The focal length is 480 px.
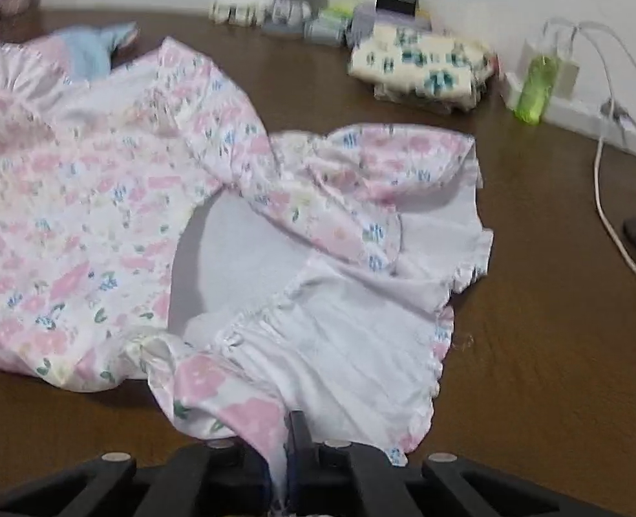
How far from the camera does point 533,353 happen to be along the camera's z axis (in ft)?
0.87

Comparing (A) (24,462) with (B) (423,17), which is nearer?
(A) (24,462)

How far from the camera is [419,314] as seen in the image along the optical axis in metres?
0.24

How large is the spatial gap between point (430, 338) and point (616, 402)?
0.441ft

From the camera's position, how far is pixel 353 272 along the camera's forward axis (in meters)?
0.24

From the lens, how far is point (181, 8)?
2.541 feet

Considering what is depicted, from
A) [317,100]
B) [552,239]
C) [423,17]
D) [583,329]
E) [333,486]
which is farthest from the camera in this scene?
[423,17]

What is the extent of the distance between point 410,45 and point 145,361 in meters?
0.48

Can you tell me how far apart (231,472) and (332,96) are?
469 mm

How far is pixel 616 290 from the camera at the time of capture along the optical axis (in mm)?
323

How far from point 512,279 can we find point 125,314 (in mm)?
246

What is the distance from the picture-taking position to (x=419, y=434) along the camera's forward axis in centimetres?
20.2

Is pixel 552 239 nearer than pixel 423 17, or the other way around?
pixel 552 239

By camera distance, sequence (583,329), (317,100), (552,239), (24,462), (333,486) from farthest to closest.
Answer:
1. (317,100)
2. (552,239)
3. (583,329)
4. (24,462)
5. (333,486)

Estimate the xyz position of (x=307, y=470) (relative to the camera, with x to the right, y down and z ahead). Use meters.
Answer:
(-0.002, 0.043, 0.091)

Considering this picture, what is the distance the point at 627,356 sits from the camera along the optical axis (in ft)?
0.90

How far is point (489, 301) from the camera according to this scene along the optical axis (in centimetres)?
29.4

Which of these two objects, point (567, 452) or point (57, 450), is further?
point (567, 452)

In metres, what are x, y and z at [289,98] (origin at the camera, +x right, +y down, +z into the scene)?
(-0.028, -0.167, 0.484)

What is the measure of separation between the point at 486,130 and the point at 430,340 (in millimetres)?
339

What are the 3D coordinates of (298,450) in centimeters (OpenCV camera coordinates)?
(-0.4, 4.2, 9.9)

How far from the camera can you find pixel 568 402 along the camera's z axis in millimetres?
242

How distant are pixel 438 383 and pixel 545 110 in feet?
1.50
